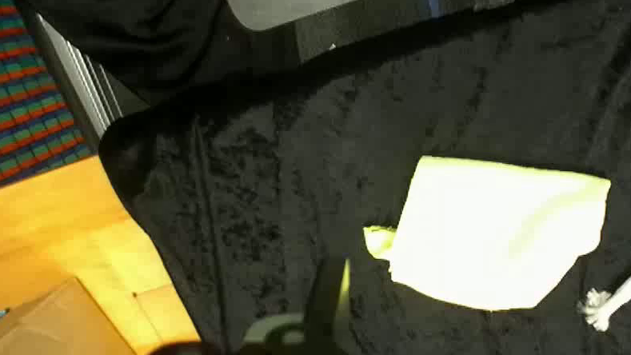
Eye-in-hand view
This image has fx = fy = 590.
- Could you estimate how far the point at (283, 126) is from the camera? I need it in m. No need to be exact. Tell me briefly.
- Its depth is about 0.54 m.
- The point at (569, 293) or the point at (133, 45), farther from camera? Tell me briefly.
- The point at (133, 45) is further away.
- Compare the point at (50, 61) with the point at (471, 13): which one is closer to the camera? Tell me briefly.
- The point at (471, 13) is nearer the lens.
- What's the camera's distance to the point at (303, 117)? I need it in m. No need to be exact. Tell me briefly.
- It's roughly 0.53 m from the lens.
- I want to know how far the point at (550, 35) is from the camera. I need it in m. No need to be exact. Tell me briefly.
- Looks like 0.47 m.
